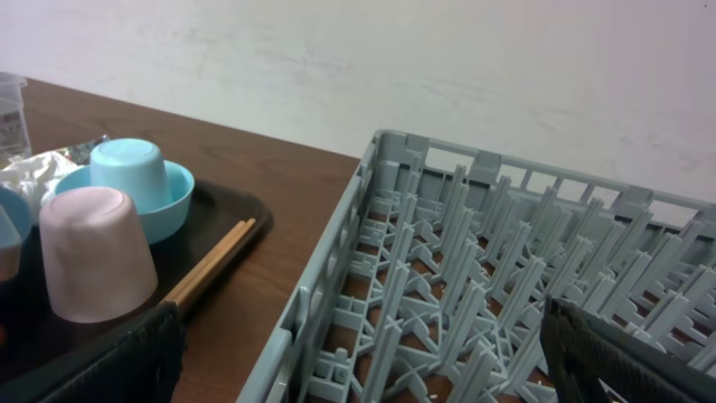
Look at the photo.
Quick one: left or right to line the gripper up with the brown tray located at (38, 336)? left
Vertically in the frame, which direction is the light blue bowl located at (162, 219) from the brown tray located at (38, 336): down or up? up
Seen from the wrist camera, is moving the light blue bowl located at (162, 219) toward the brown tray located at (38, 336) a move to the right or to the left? left
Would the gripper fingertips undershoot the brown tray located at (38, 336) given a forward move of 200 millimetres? no
